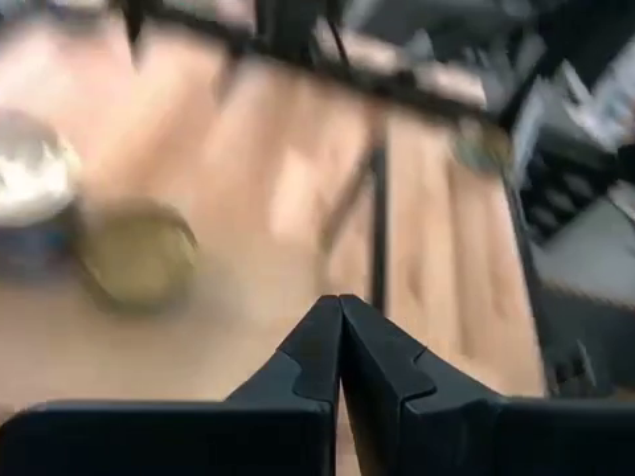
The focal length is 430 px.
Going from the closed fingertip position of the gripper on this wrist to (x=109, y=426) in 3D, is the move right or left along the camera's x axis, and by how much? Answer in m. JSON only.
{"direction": "left", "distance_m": 0.023}

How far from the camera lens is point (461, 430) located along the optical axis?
0.043m

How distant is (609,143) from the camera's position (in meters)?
0.781

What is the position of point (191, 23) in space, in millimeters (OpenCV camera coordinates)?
(-201, -341, 672)

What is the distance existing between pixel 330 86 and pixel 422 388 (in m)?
0.685

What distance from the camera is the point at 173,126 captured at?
0.530 m

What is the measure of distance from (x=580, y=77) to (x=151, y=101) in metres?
3.708

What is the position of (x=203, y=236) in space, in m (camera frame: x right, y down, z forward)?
(-0.118, -0.002, 0.436)

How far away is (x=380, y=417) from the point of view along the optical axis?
0.226 feet

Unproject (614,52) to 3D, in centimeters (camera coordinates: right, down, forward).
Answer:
(213.1, -133.6, 313.2)

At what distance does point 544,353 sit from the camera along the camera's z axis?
464mm

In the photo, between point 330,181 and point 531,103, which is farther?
point 531,103

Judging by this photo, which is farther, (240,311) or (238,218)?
(238,218)

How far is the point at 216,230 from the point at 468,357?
0.290 meters

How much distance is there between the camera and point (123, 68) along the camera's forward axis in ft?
1.887

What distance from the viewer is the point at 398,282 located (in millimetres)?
472

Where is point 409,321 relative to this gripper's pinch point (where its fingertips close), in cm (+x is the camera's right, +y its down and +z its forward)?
(8.7, 6.6, 33.3)

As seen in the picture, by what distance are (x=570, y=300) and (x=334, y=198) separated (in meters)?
1.638

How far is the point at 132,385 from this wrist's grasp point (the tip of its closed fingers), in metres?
0.236

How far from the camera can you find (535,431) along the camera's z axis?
0.118 ft

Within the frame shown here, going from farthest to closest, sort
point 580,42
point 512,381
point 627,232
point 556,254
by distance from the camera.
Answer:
point 627,232, point 556,254, point 580,42, point 512,381

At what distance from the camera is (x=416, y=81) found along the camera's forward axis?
746 millimetres

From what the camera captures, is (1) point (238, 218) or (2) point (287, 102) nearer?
(1) point (238, 218)

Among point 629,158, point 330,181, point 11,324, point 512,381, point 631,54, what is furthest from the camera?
point 631,54

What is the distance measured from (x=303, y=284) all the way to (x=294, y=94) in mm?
375

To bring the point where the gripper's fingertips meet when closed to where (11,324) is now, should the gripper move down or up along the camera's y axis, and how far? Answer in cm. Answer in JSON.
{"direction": "down", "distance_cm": 4.0}

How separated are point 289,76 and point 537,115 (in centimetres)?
38.5
